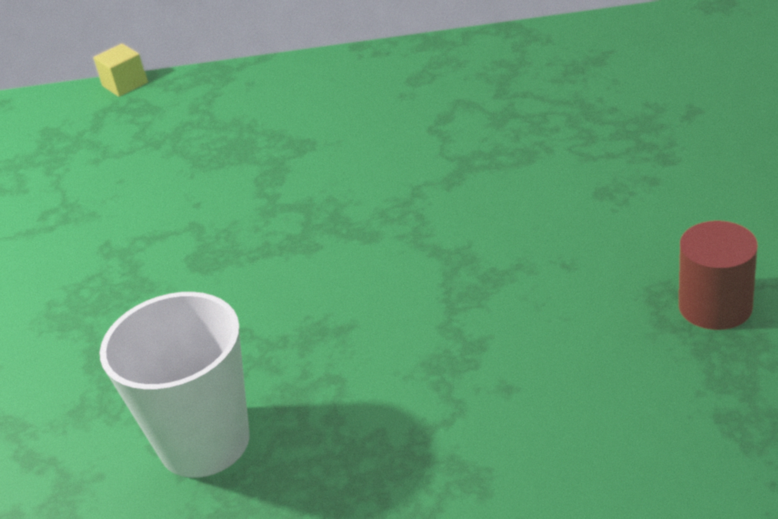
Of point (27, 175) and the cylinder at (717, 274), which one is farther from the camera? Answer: point (27, 175)
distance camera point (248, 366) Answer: 720mm
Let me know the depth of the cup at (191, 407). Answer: 614mm
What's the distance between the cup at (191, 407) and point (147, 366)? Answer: 61mm
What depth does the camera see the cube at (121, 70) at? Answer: 983mm
